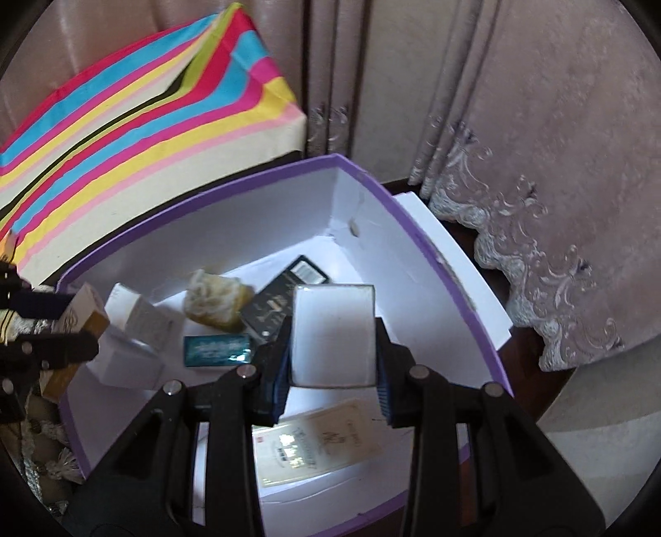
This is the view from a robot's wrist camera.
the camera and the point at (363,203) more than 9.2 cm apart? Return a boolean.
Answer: true
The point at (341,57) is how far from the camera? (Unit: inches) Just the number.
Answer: 18.3
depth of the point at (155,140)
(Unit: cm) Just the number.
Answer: 24.1
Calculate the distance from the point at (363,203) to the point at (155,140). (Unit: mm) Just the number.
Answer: 279
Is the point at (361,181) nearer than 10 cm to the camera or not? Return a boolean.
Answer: false
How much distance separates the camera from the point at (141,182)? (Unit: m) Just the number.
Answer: 0.198
